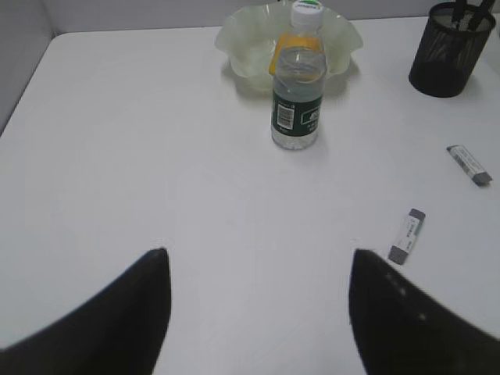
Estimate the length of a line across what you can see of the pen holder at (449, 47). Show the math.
Real size ~ 7.5 cm
Edge pixels: (423, 35), (480, 54)
Apparent size = sqrt((480 - 423)**2 + (54 - 35)**2) = 60 px
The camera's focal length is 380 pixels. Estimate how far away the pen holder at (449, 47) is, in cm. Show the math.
Depth = focal length * real size / apparent size = 380 * 7.5 / 60 = 47.5 cm
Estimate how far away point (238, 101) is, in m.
0.54
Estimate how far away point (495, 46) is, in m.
0.63
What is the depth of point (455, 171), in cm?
45.3
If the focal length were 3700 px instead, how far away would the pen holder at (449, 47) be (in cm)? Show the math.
Depth = focal length * real size / apparent size = 3700 * 7.5 / 60 = 462.5 cm
